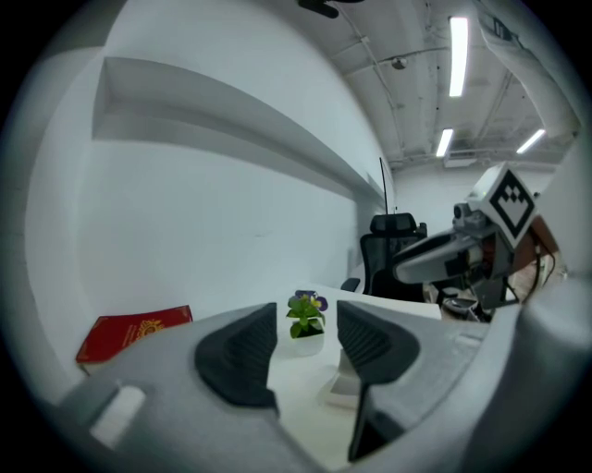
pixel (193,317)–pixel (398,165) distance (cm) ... 519.0
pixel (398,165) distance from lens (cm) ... 352.8
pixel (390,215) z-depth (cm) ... 95.0
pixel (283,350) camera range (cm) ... 28.1
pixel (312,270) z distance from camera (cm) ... 75.6
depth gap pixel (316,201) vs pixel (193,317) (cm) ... 47.5
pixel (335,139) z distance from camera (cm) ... 69.6
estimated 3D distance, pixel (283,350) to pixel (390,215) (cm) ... 107.6
